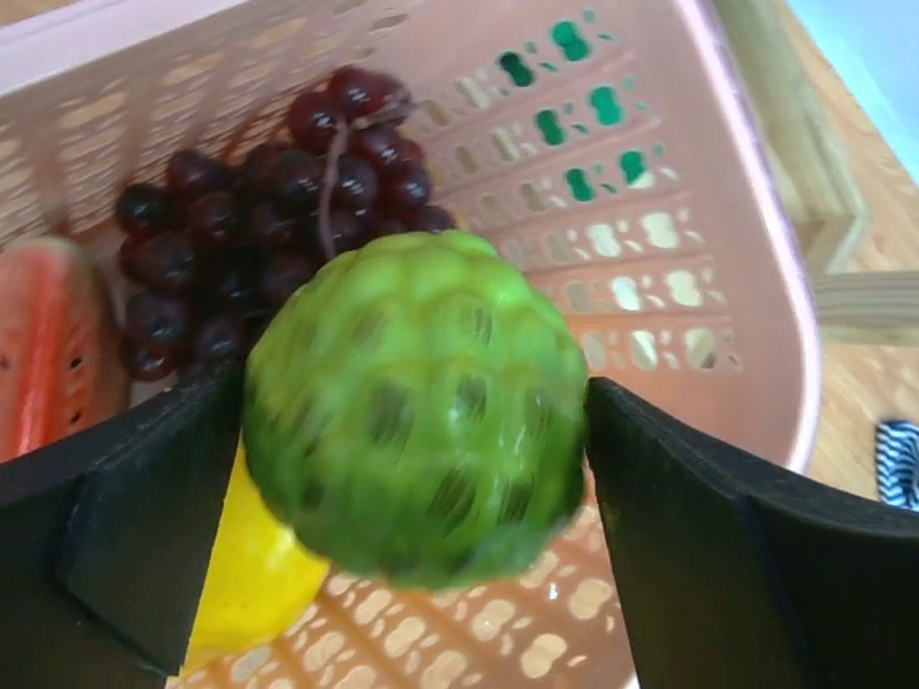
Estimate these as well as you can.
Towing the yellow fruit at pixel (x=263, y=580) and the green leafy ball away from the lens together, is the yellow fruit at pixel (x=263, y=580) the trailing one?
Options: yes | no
no
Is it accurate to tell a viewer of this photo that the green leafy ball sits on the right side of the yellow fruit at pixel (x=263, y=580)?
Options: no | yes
yes
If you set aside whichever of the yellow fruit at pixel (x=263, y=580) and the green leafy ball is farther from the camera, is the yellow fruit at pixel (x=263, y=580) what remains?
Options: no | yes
no
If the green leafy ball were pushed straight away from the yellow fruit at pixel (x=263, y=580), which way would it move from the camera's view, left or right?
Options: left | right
right
